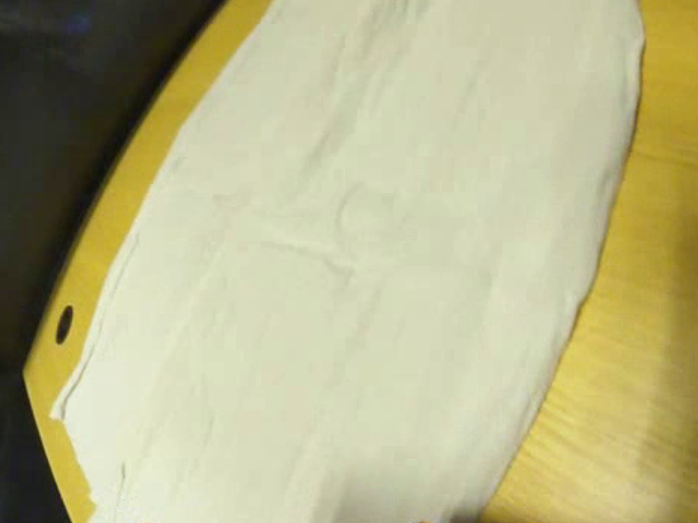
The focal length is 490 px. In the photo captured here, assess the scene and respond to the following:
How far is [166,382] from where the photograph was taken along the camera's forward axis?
0.946 feet

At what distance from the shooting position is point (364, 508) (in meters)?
0.167

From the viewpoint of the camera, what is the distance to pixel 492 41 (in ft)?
0.764

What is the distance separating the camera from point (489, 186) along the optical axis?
19.7 centimetres

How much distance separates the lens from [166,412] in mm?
276

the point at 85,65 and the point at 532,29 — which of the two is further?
the point at 85,65

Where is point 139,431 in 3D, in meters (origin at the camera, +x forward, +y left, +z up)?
(0.288, 0.143, -0.131)

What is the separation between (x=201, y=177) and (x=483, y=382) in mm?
305

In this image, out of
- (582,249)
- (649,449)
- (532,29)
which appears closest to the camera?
(649,449)

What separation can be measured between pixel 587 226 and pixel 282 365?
15.5cm

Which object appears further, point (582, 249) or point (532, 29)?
point (532, 29)

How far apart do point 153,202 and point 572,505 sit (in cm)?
43.0

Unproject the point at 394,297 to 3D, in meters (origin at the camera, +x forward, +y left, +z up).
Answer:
(0.204, -0.019, -0.017)

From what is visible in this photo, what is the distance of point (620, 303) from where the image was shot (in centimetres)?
14.5

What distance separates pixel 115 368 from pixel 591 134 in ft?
1.220

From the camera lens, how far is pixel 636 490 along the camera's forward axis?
4.45 inches

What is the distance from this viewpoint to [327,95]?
0.313 m

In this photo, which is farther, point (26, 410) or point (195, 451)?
point (26, 410)

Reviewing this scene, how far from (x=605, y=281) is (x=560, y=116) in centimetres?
8.6

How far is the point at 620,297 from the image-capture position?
146 mm

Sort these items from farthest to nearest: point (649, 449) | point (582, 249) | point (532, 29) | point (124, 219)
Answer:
point (124, 219) → point (532, 29) → point (582, 249) → point (649, 449)

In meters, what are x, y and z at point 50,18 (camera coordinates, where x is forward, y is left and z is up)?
(0.510, 0.394, 0.418)
